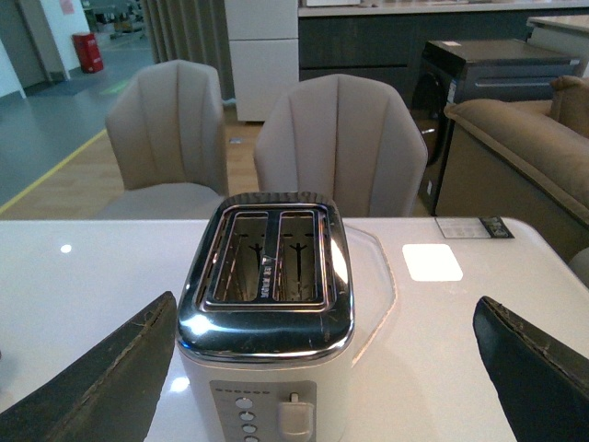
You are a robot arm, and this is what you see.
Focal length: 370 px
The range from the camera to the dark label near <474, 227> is 71.9 cm.
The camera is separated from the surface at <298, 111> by 107.3 cm.
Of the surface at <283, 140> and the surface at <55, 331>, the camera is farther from the surface at <283, 140>.
